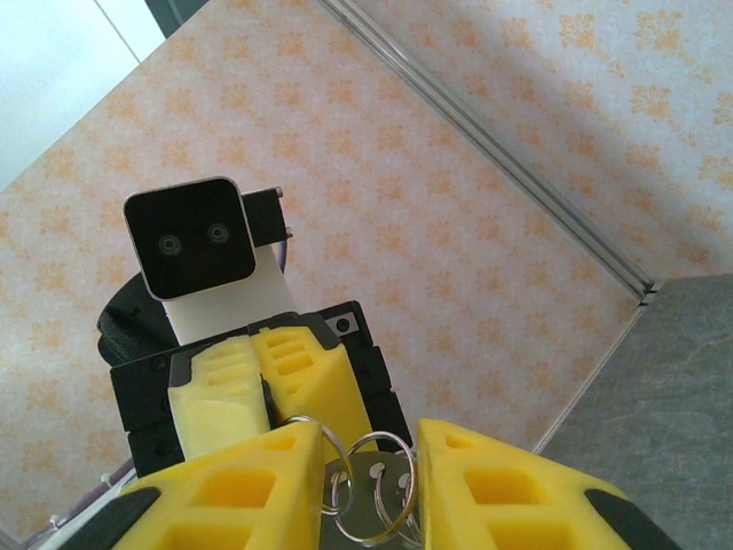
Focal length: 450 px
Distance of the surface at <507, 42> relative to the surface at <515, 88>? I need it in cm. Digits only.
8.0

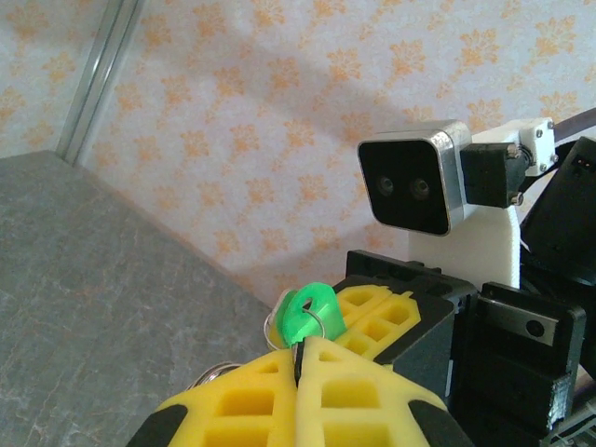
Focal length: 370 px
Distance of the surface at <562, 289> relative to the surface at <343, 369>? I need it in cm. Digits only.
17.5

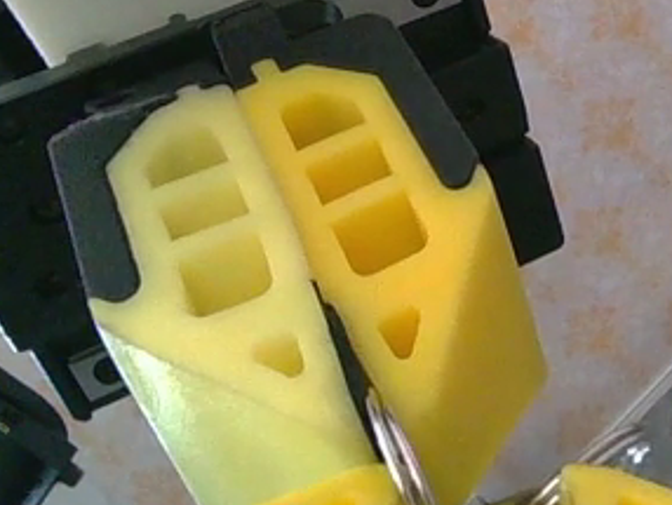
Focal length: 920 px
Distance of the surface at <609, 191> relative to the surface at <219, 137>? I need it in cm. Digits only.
68.9

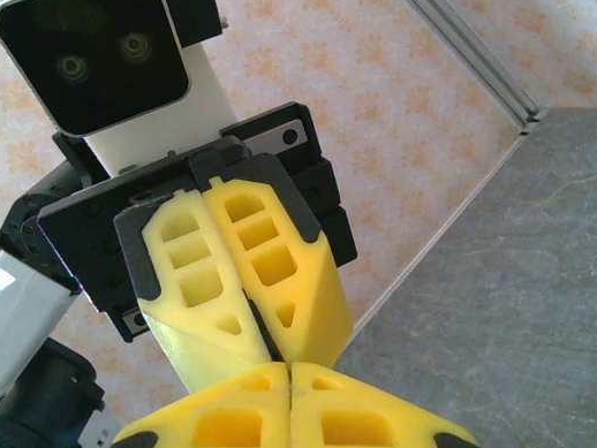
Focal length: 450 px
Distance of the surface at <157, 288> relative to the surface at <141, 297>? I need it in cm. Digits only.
0.4

